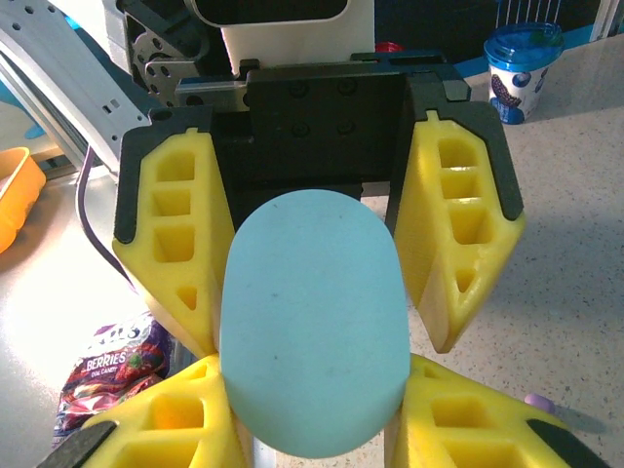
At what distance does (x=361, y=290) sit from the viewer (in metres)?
0.081

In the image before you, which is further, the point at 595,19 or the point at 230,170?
the point at 595,19

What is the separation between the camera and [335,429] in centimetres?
7.5

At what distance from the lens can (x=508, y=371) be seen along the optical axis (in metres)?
0.334

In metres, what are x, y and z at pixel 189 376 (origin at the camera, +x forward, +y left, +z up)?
(0.081, 0.026, -0.030)

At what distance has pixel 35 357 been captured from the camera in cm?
46.4

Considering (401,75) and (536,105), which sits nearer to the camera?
(401,75)

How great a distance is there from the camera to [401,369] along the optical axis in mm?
76

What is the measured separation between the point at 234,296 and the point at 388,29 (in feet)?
2.324

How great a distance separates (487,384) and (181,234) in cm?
32.4

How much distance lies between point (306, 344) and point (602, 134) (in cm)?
59.4

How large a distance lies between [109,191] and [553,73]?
0.781 metres

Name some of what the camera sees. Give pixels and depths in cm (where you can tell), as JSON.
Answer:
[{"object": "tiny purple earbud", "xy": [539, 402]}, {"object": "case", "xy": [312, 322], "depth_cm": 7.8}]

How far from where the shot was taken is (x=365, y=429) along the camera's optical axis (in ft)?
0.245

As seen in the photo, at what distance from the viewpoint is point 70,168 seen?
2.494 ft

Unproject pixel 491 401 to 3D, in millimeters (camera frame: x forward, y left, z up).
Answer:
(71, -33, -30)

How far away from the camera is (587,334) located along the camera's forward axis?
34.0cm

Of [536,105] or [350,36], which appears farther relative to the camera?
[536,105]
